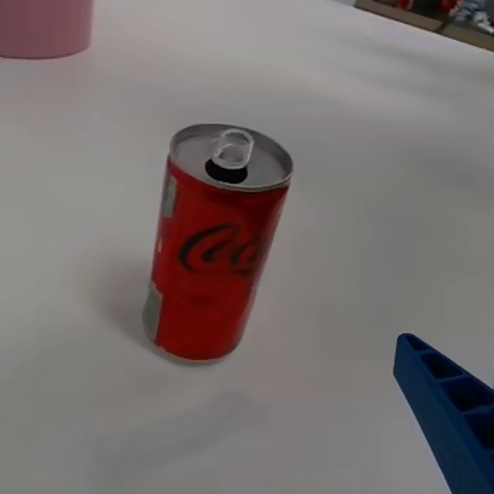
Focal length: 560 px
Set the gripper width for the can: how wide is it in inches?
Answer:
1.9
How long is the can, as best you can tell in inches?
Answer:
4.3
depth from camera for the can
Give it in inches.
Answer:
8.9
